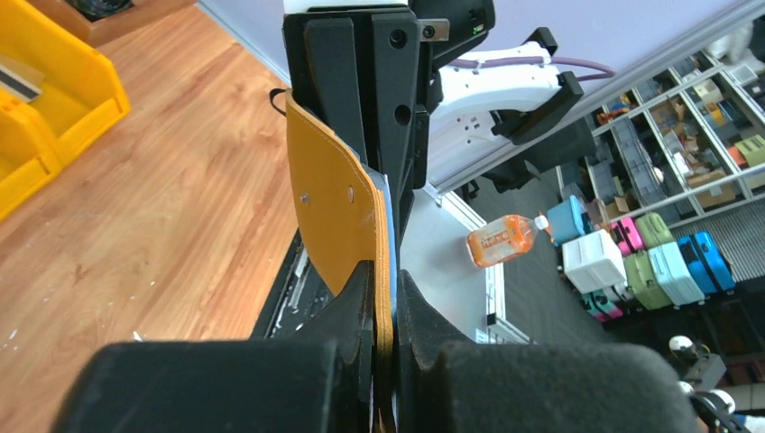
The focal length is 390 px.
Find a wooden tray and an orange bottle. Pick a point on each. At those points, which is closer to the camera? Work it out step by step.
Wooden tray: at (99, 32), depth ≈ 50.8 cm
Orange bottle: at (501, 241), depth ≈ 94.8 cm
Depths: 50.8 < 94.8
Closer to the camera: wooden tray
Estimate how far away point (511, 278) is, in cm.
298.9
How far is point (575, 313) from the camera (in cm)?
361.9
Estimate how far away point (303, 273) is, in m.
0.621
